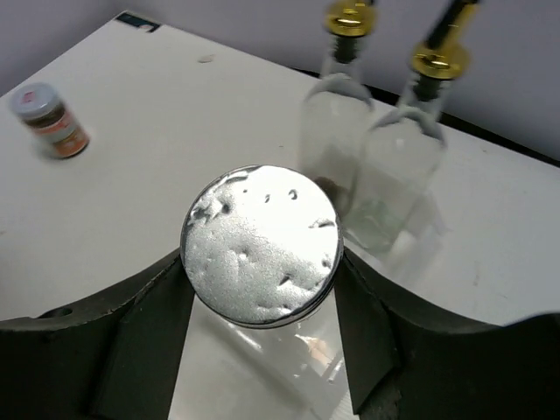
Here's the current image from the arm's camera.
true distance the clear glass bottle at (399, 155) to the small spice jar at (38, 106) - 469 millimeters
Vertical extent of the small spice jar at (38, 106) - 95 millimeters
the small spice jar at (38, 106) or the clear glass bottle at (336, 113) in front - the clear glass bottle
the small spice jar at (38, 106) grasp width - 56 millimeters
